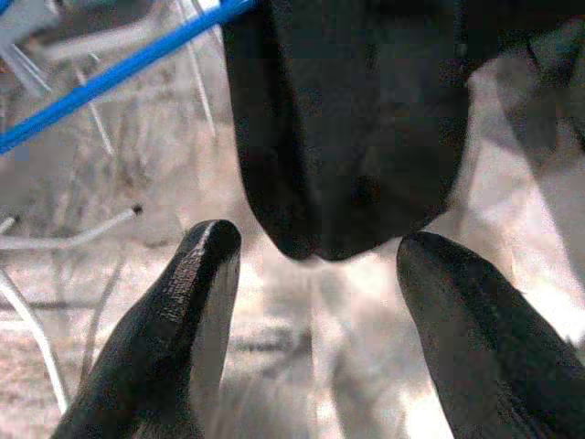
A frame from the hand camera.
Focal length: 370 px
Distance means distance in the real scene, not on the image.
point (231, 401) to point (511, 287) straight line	821 mm
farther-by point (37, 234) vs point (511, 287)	1113 mm
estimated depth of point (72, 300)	1005 mm
